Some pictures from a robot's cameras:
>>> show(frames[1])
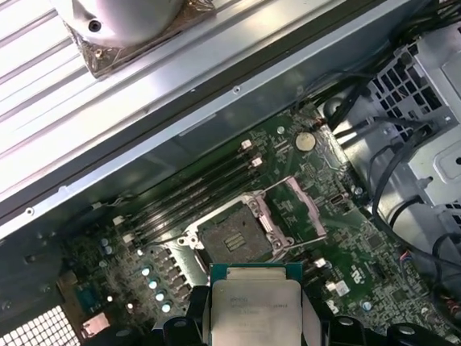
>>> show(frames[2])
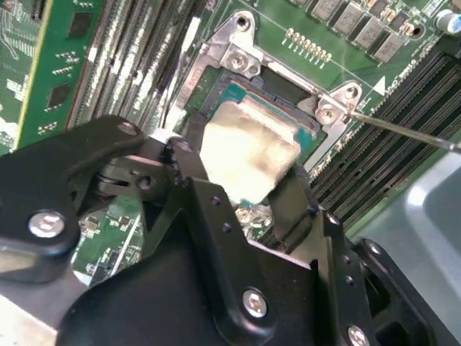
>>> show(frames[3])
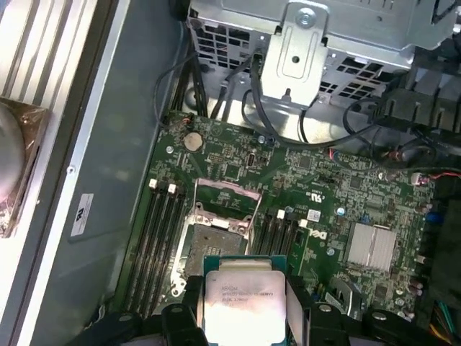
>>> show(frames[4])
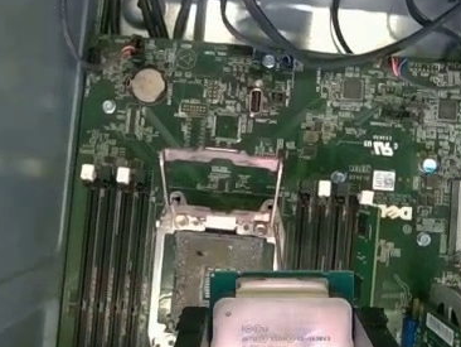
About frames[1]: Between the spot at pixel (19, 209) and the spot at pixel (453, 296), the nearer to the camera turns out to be the spot at pixel (19, 209).
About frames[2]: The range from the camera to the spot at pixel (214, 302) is 6.2 centimetres.
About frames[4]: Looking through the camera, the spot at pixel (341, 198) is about 28.3 centimetres away.
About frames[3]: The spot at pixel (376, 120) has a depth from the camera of 25.4 centimetres.
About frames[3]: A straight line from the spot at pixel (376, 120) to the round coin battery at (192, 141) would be 17.9 centimetres long.
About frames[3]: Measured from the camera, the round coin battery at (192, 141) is 30.8 centimetres away.
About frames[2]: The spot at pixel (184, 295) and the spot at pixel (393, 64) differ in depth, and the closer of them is the spot at pixel (184, 295).
